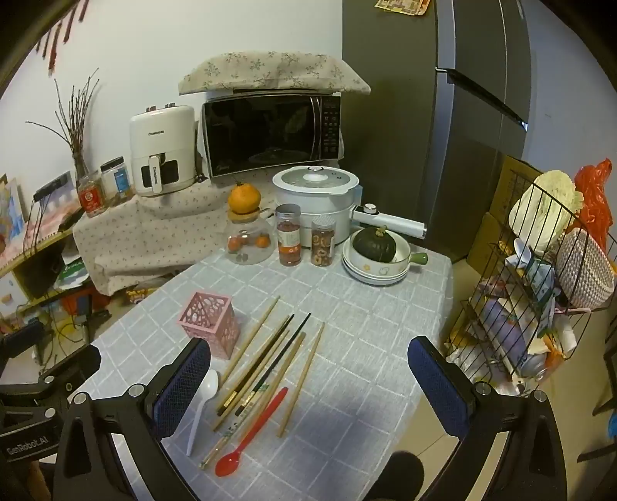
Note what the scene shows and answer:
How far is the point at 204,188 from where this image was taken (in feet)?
2.270

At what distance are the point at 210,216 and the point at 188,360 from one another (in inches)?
30.22

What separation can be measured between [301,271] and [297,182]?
0.232 metres

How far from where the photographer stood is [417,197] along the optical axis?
73.0 cm

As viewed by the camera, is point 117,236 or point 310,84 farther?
point 117,236

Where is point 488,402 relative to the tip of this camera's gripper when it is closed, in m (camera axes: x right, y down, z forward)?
(0.060, 0.008, -0.075)

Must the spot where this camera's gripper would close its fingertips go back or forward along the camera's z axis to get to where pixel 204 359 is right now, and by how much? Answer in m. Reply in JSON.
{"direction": "back", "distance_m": 0.035}

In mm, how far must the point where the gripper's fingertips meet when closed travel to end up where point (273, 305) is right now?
375

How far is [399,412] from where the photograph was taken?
316 mm

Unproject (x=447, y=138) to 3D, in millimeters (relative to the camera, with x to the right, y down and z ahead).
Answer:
(405, -389, 531)

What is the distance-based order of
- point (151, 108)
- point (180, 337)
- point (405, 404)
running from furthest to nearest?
point (151, 108) > point (180, 337) > point (405, 404)

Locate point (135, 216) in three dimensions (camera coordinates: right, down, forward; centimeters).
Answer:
(-58.2, -18.0, 61.9)

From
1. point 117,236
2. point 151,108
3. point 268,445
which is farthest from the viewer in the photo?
point 117,236

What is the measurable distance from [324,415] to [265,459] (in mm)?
116

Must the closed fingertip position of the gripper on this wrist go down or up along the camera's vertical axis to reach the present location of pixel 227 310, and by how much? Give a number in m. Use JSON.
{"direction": "down", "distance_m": 0.028}

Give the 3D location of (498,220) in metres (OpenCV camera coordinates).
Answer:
(0.853, -0.228, 0.805)

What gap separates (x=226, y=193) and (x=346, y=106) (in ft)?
2.162

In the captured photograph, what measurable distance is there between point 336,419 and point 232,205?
1.629 ft

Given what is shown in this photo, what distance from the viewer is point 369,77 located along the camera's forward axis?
67.8cm

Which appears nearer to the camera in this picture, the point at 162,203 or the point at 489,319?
the point at 489,319

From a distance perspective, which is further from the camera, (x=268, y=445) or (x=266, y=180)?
(x=266, y=180)

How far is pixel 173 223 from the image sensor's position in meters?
0.703

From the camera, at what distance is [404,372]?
0.374 meters

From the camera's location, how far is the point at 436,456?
0.412m

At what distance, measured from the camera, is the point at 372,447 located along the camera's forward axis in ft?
0.897

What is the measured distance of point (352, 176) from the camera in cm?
62.4

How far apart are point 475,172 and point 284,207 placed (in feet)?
2.400
